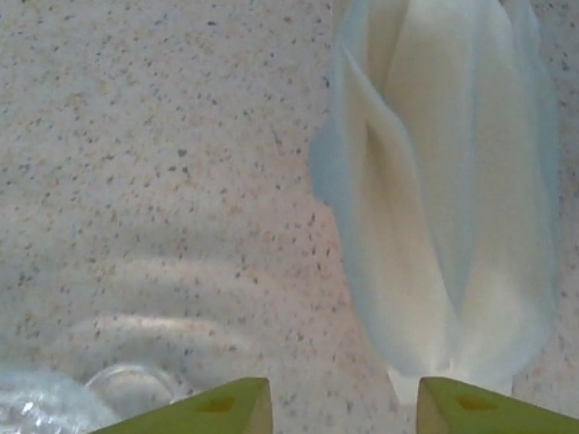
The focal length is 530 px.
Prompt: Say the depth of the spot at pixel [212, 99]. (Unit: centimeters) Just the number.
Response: 26

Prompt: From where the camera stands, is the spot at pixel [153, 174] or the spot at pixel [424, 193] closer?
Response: spot at pixel [424, 193]

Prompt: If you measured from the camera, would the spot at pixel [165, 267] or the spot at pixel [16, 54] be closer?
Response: spot at pixel [165, 267]

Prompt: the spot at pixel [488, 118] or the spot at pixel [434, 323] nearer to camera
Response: spot at pixel [488, 118]

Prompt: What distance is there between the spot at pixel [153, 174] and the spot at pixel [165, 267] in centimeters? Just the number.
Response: 5

